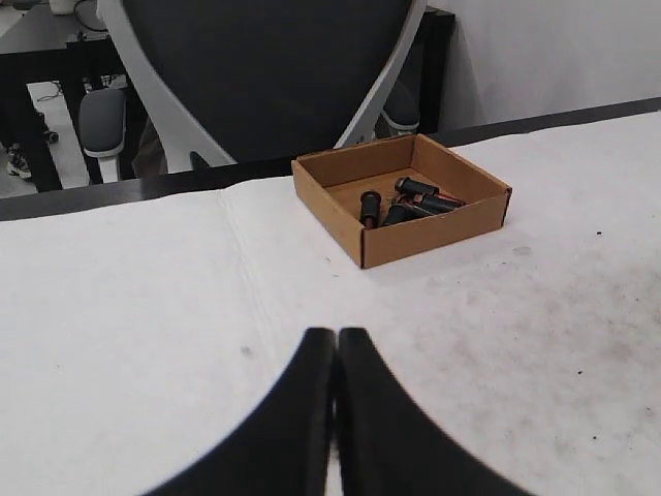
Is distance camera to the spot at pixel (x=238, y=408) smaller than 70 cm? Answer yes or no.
Yes.

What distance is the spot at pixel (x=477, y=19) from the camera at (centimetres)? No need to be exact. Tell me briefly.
The depth of the spot at pixel (x=477, y=19) is 132 cm.

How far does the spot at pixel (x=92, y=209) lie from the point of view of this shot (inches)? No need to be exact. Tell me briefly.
The depth of the spot at pixel (x=92, y=209) is 20 in.

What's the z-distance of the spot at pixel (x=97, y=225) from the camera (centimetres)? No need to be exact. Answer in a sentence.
The z-distance from the camera to the spot at pixel (x=97, y=225) is 49 cm.

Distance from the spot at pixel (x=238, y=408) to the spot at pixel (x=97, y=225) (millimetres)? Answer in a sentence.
The actual distance between the spot at pixel (x=97, y=225) and the spot at pixel (x=238, y=408) is close to 272 mm.

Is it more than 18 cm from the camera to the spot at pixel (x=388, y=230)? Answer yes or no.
Yes.

